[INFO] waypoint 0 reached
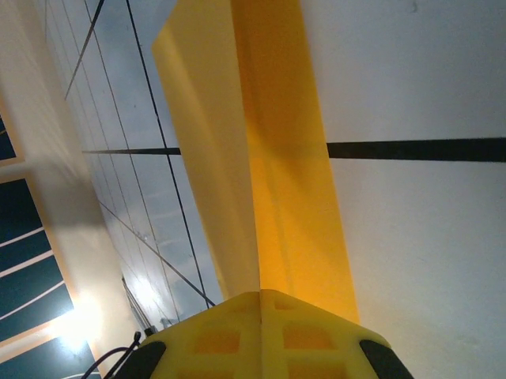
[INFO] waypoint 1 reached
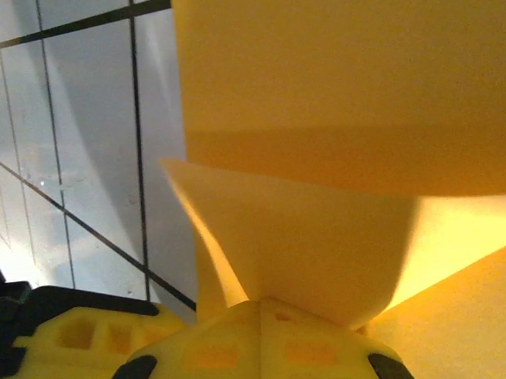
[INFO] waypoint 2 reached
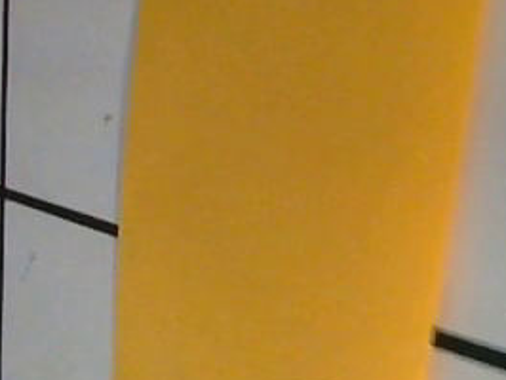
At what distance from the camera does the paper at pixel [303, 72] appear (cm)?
16.1
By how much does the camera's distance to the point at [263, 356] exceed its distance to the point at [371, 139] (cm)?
2.6
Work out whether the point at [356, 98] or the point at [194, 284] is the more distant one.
point at [194, 284]
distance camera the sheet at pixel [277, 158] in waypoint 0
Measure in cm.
9.5
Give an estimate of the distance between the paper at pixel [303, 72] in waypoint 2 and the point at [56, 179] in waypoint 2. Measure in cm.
10.2
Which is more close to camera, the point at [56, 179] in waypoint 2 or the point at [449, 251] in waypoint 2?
point at [449, 251] in waypoint 2
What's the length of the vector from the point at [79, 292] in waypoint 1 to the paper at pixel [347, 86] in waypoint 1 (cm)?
9.9
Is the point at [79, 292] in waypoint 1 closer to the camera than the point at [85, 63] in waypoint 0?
yep
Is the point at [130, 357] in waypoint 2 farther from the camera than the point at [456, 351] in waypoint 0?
yep
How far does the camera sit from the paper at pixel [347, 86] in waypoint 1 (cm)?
6.8
